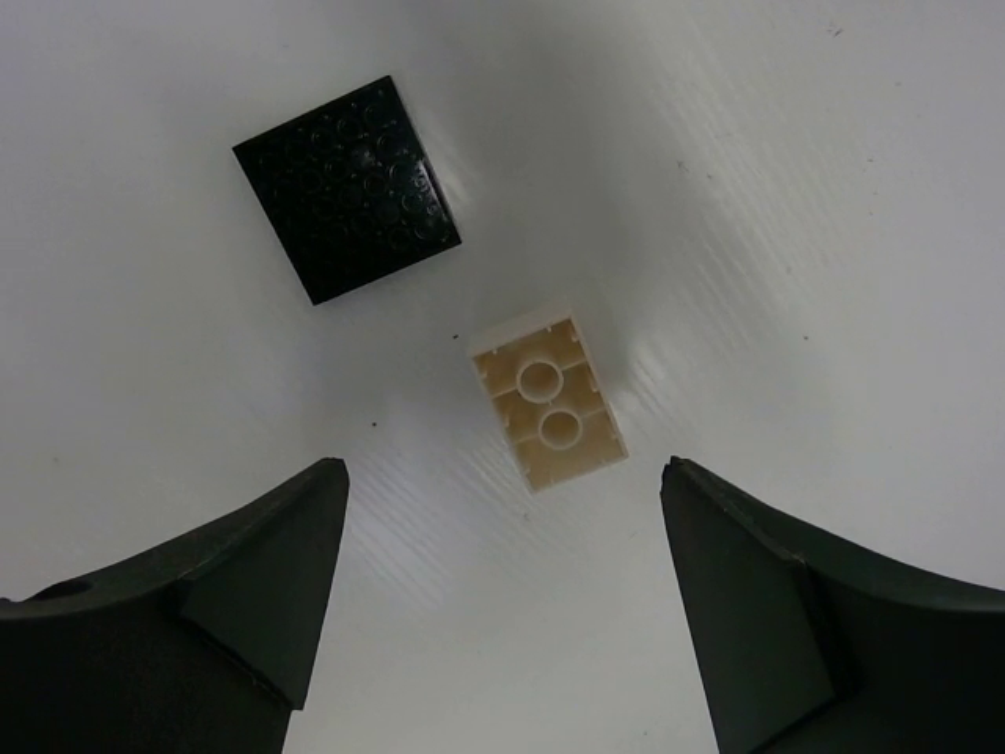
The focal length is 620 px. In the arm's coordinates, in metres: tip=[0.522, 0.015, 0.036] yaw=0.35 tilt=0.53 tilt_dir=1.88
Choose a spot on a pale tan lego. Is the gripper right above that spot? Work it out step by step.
Pale tan lego: at (539, 377)
Going straight down, the gripper lands at: (500, 421)
Offset right in the picture ≈ 0.011 m
Offset up in the picture ≈ 0.014 m
Picture right, in the arm's axes = (cos(yaw), sin(yaw)) = (cos(0.35), sin(0.35)) = (0.939, 0.343)
Picture up, in the arm's axes = (-sin(yaw), cos(yaw)) = (-0.343, 0.939)
Move = offset right * picture right + offset up * picture up = 0.011 * (0.939, 0.343) + 0.014 * (-0.343, 0.939) = (0.006, 0.017) m
New position = tip + move = (0.522, 0.015) + (0.006, 0.017) = (0.528, 0.032) m
Distance to move = sqrt(0.006^2 + 0.017^2) = 0.018 m
Lined up (within 0.02 m)? 0.018 < 0.02, so yes
